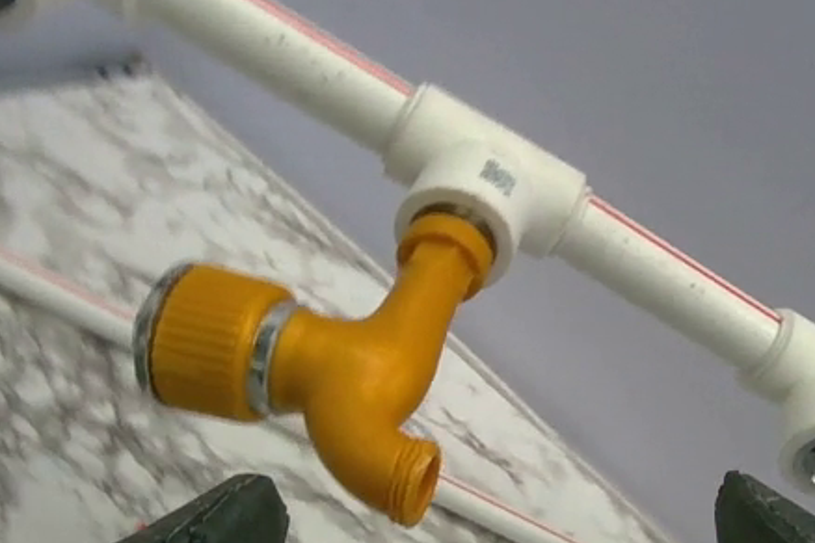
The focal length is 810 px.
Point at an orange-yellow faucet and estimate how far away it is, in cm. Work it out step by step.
Location: (244, 357)
Opposite edges: (149, 298), (434, 370)
Size in pixels = sqrt((434 - 149)**2 + (370 - 298)**2) = 294 px
Real size ~ 6.9 cm
Depth = focal length * real size / size in pixels = 810 * 6.9 / 294 = 19.0 cm
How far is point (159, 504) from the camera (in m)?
0.549
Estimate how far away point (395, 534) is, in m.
0.632
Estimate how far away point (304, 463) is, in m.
0.632
